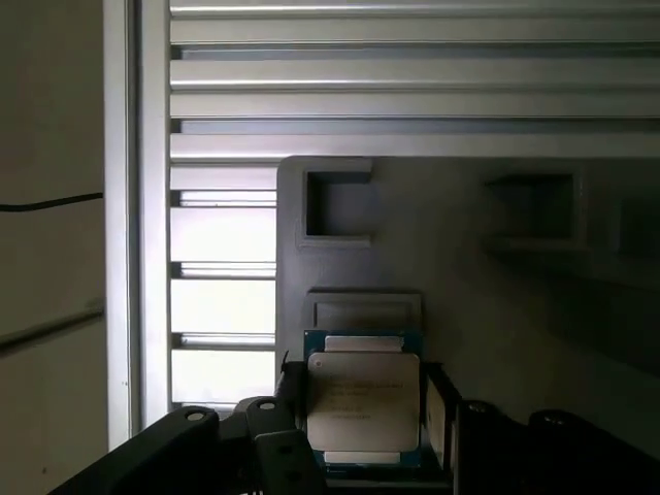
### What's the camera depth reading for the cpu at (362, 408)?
Around 15.2 centimetres.

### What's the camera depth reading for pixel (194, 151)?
Around 22.3 centimetres.

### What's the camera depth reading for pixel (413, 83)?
Around 21.8 centimetres.

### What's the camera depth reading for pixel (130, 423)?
Around 23.1 centimetres.

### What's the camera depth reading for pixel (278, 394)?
Around 12.8 centimetres.

